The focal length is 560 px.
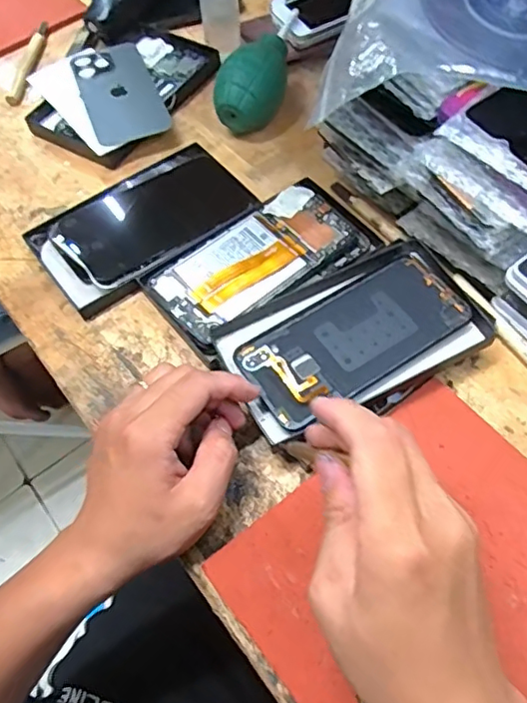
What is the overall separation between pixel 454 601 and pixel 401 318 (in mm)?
219

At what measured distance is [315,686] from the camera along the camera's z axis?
306 millimetres

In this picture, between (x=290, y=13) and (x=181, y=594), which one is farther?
(x=290, y=13)

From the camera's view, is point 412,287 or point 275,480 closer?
point 275,480

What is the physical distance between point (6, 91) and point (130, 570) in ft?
1.605

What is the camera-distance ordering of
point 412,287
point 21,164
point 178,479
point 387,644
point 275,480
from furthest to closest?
point 21,164, point 412,287, point 275,480, point 178,479, point 387,644

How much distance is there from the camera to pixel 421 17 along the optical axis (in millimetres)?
363

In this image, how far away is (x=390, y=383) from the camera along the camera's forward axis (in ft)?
1.209

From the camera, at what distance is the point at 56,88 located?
55.2cm

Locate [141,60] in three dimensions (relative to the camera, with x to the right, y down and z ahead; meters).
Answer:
(-0.119, -0.284, 0.565)

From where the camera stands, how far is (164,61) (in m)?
0.562

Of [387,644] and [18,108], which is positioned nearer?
[387,644]

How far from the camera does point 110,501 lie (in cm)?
31.6

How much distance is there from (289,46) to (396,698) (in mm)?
543

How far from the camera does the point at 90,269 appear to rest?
1.438ft

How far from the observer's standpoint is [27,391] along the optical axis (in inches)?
42.15

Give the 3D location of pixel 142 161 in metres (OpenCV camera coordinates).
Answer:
(-0.108, -0.170, 0.517)

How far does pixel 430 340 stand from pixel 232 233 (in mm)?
173

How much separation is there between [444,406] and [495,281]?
0.102 m

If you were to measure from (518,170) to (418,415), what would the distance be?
0.164 m

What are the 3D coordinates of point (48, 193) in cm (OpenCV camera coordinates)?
(-18.8, -13.9, 50.7)

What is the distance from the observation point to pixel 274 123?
54.2 cm

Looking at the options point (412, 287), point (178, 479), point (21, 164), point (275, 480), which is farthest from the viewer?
point (21, 164)
